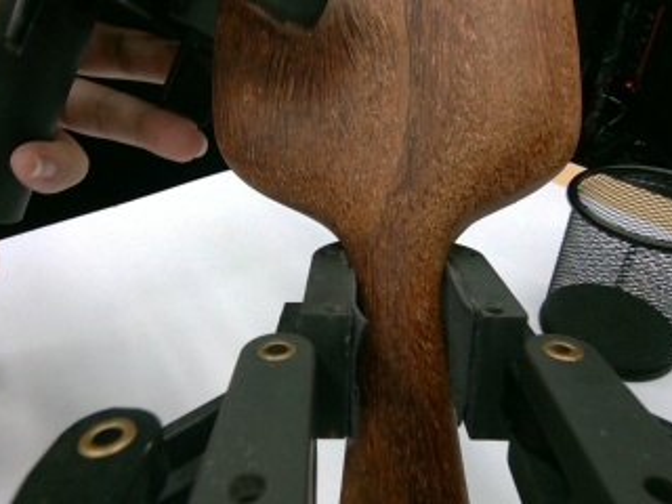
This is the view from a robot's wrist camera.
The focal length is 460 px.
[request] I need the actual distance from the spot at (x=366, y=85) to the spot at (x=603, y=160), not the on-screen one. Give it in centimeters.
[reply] Approx. 205.2 cm
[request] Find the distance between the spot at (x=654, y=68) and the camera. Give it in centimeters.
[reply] Approx. 170.1 cm
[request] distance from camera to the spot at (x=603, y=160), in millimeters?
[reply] Approx. 1788 mm
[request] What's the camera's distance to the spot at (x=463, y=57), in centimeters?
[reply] Approx. 7.3 cm
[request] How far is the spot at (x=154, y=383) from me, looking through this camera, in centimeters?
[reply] Approx. 28.1 cm
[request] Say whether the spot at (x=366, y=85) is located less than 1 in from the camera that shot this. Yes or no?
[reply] No
